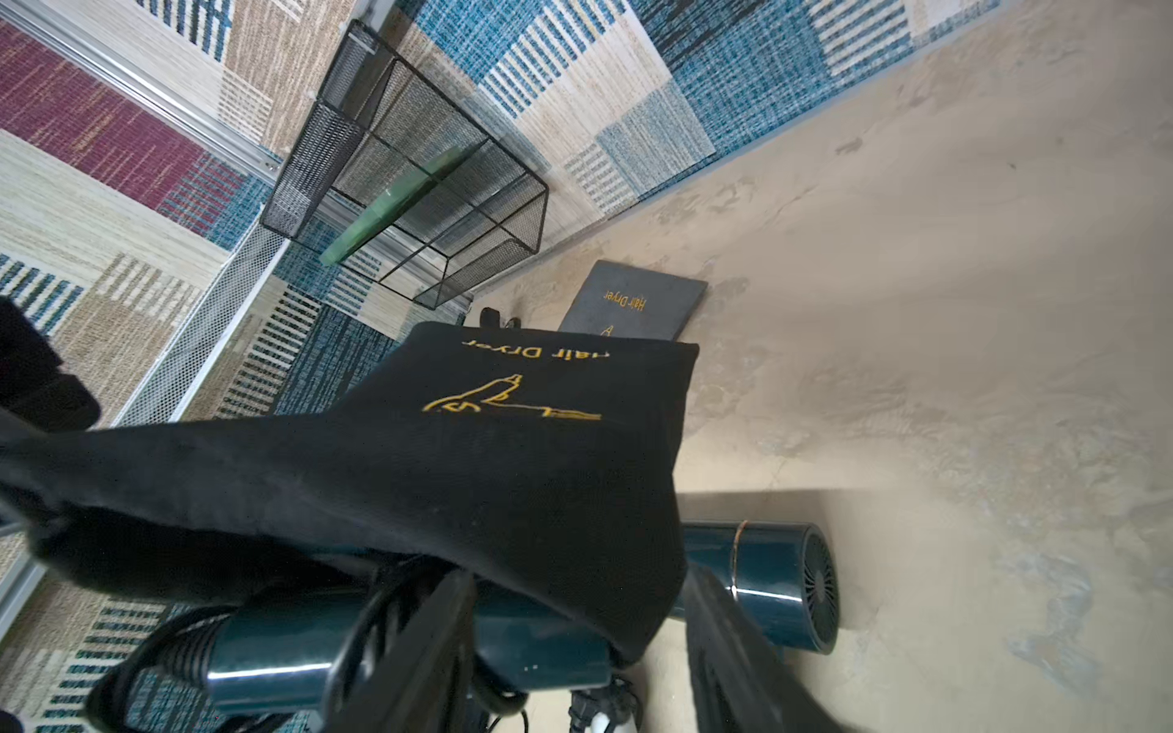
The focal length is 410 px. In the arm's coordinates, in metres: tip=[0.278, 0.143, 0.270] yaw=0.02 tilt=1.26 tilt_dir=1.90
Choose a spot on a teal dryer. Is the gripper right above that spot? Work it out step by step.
Teal dryer: pixel (763, 584)
Where the gripper would land: (644, 613)
Offset right in the picture ≈ -0.032 m (as if seen from straight overhead; perspective puts the point's pixel right of the landing spot)
Offset up in the picture ≈ 0.039 m
Picture right, in the arm's axes = (cos(yaw), sin(yaw)) = (cos(0.02), sin(0.02)) = (1.000, 0.020)
Picture up, in the arm's axes = (-sin(yaw), cos(yaw)) = (-0.020, 1.000)
Move = offset right × picture right + offset up × picture up = -0.032 × (1.000, 0.020) + 0.039 × (-0.020, 1.000) = (-0.033, 0.038) m
Goal = tip + move = (0.278, 0.143) + (-0.033, 0.038) = (0.245, 0.181) m
Length of the move = √((-0.033)² + 0.038²) = 0.050 m
Lined up (within 0.02 m)? 0.050 ≥ 0.02, so no
